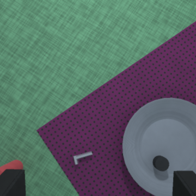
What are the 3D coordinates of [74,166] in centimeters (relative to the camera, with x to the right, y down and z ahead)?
(-4.5, 13.3, 40.7)

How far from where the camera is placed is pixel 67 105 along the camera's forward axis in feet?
1.383

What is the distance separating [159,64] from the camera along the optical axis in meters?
0.436

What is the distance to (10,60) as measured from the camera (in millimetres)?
429

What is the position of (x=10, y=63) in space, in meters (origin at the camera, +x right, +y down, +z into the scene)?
(-0.181, -0.070, 0.428)

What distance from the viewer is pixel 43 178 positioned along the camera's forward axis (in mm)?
404

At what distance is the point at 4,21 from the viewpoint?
1.437 feet

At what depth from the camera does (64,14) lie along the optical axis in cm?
44.4

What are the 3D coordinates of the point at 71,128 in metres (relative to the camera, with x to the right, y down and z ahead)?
(-0.052, 0.060, 0.416)

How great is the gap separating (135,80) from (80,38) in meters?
0.145

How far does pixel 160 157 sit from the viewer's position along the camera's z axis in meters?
0.393

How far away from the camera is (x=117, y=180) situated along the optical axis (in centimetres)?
40.7

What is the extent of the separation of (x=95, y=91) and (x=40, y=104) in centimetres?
11.4

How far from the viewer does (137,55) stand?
438 millimetres
